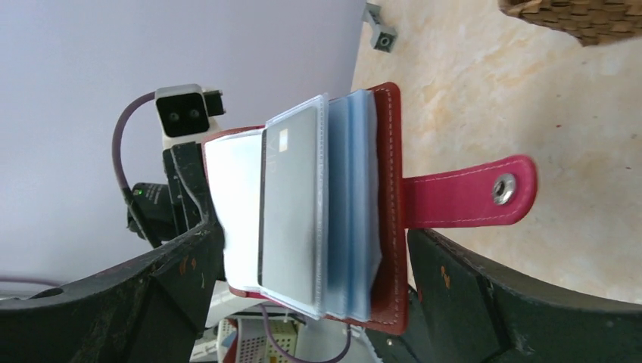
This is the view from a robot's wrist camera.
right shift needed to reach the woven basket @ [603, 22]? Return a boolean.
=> True
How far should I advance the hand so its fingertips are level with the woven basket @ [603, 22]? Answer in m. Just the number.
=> 0.115
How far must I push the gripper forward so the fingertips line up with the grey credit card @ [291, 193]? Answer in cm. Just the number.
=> 1.0
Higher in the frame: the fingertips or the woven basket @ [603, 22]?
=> The woven basket @ [603, 22]
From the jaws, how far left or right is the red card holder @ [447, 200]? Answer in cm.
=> 4.9 right
